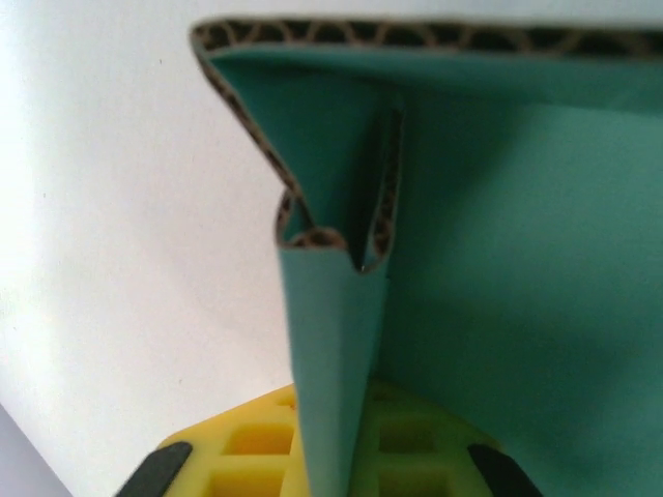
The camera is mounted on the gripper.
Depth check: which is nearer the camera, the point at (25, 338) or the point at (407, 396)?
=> the point at (407, 396)
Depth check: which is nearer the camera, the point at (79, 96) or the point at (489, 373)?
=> the point at (489, 373)
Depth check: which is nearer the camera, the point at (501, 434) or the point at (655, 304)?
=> the point at (655, 304)
